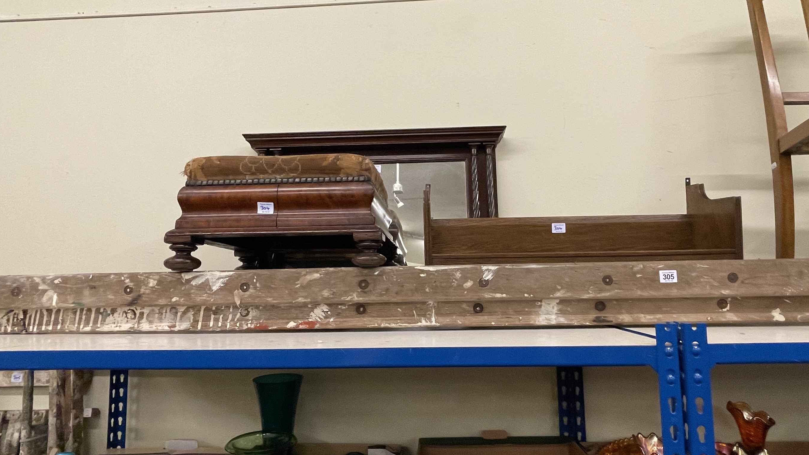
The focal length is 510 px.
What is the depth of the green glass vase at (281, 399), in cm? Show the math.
Edge pixels: (280, 373), (280, 432)
Actual size ≈ 14.6 cm
Apparent size = 432 - 373 = 59 px
Distance = focal length * actual size / apparent size = 510 * 14.6 / 59 = 126.2 cm
